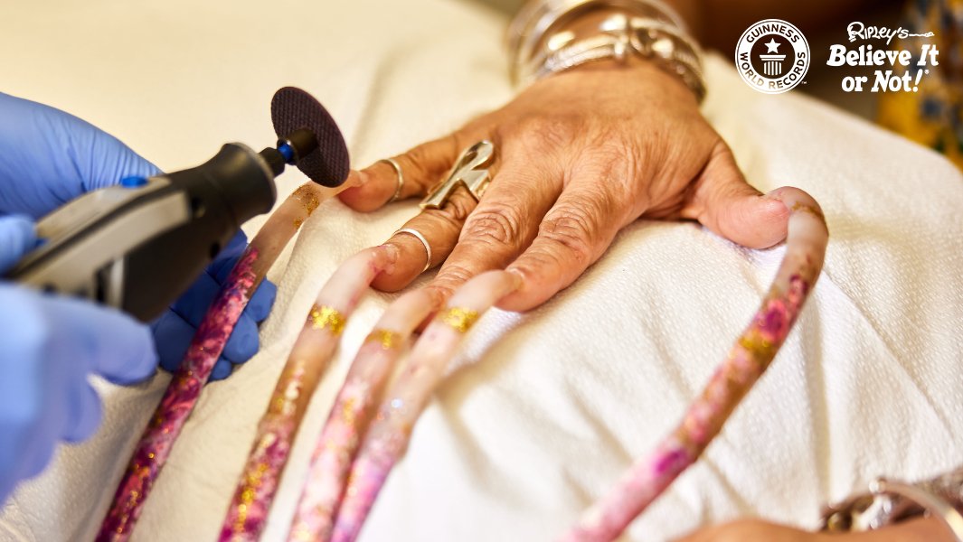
> Report the depth value at the rotary power tool handle @ (202, 232).
Close to 32.2 centimeters.
> Compute the depth of the black cutting disc in camera coordinates.
About 36.2 centimeters from the camera.
> From the viewpoint of this shot, is the spot at (408, 259) under 78 centimeters away? Reply YES or NO.
YES
> Camera distance of the spot at (591, 67)?
The camera is 47.0 centimeters from the spot at (591, 67).
> Give me the range from the camera to the spot at (456, 94).
Depth: 49.0 centimeters.
